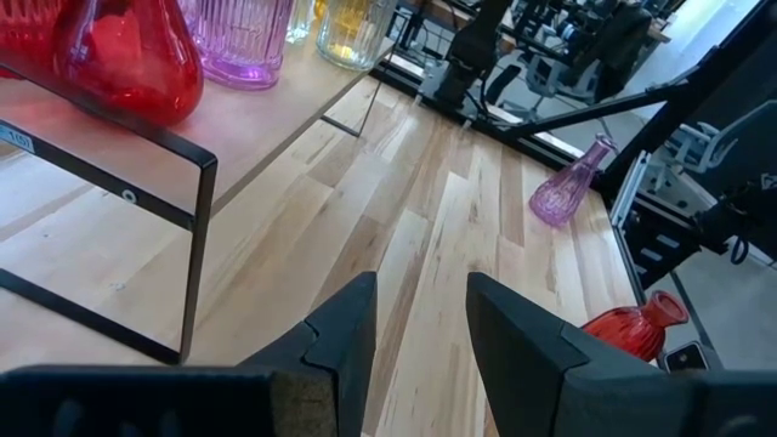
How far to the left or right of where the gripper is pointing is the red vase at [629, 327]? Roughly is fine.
23 cm right
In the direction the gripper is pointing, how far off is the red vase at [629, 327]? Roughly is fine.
Approximately 24 cm
